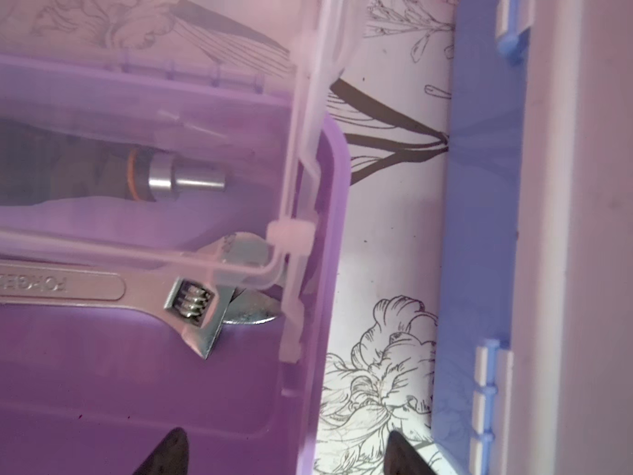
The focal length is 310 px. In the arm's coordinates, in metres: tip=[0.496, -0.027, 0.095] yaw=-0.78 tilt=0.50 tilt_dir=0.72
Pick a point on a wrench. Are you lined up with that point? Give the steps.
Wrench: pixel (27, 283)
Going straight down, the gripper lands at: (289, 433)
Error right in the picture ≈ -0.141 m
Error up in the picture ≈ 0.049 m
Picture right, in the arm's axes = (cos(yaw), sin(yaw)) = (cos(-0.78), sin(-0.78)) = (0.711, -0.703)
Picture up, in the arm's axes = (-sin(yaw), cos(yaw)) = (0.703, 0.711)
Move = error right × picture right + error up × picture up = -0.141 × (0.711, -0.703) + 0.049 × (0.703, 0.711) = (-0.066, 0.134) m
Goal = tip + move = (0.496, -0.027) + (-0.066, 0.134) = (0.430, 0.107) m
Length of the move = √((-0.066)² + 0.134²) = 0.149 m
Lined up (within 0.02 m)? 0.149 ≥ 0.02, so no
